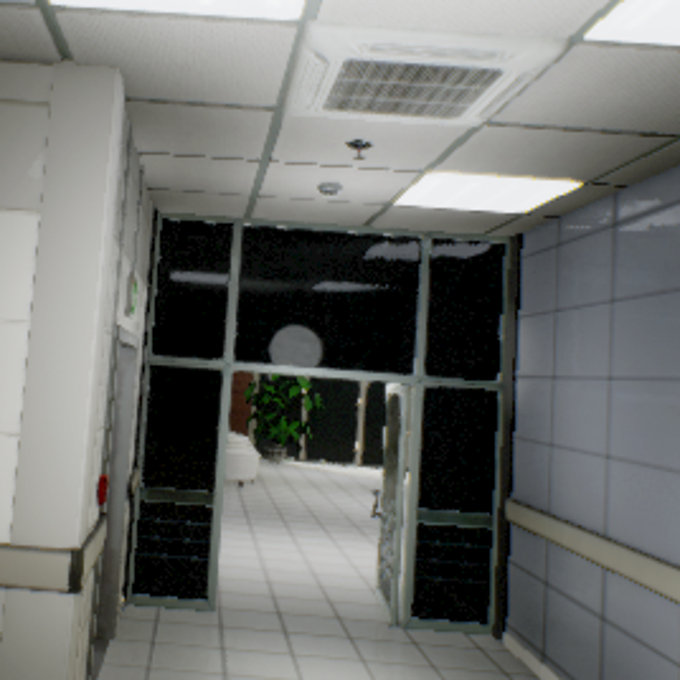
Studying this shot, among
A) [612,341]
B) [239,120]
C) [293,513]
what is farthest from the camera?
[293,513]

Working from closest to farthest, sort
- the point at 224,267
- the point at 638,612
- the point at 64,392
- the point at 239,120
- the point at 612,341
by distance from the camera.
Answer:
the point at 64,392 → the point at 239,120 → the point at 638,612 → the point at 612,341 → the point at 224,267

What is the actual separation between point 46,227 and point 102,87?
683mm

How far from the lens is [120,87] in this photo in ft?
11.8

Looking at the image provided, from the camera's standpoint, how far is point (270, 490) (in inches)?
560

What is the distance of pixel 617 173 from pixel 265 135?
83.1 inches

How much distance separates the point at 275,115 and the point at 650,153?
205cm

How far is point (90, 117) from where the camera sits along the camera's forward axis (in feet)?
11.4

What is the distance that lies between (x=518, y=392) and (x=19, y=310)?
4.54 metres

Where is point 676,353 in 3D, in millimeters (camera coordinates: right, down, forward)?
(1747, 55, 4845)

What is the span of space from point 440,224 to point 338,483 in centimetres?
1022

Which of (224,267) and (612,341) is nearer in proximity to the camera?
(612,341)

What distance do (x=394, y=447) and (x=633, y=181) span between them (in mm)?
3163

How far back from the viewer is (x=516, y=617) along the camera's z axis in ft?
22.1

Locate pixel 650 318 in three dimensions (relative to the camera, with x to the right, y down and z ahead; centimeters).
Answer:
(171, -14, 511)

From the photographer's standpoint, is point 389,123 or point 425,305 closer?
point 389,123

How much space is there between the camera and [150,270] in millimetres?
6570

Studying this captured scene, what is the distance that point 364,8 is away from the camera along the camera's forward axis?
294 centimetres

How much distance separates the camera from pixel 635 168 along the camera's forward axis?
197 inches

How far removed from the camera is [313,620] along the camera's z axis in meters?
6.85

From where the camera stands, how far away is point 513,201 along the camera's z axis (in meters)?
5.94

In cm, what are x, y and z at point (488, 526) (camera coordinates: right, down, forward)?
(114, 151, 716)
